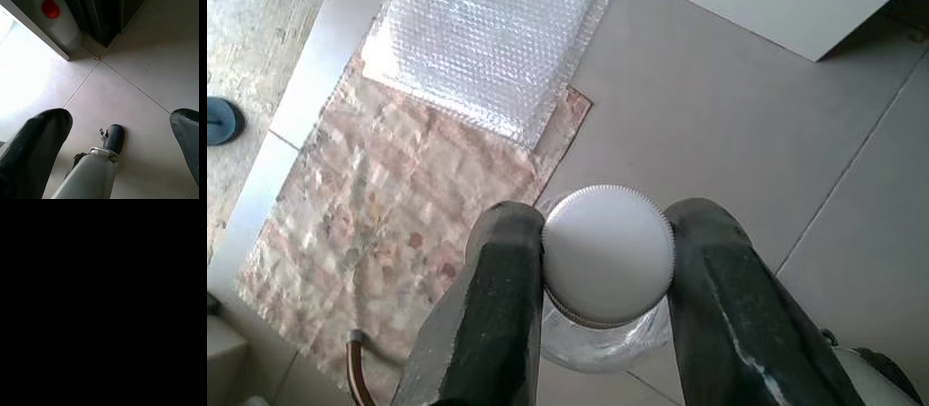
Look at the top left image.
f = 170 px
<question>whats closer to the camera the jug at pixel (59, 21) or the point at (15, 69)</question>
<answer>the jug at pixel (59, 21)</answer>
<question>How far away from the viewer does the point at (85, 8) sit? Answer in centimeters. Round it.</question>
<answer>47 cm</answer>
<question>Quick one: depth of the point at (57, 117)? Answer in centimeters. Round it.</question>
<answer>9 cm</answer>
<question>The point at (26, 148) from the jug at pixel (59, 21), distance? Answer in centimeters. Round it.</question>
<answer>54 cm</answer>
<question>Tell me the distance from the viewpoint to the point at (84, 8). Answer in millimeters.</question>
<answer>478 mm</answer>
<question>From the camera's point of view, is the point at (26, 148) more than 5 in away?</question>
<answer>no</answer>
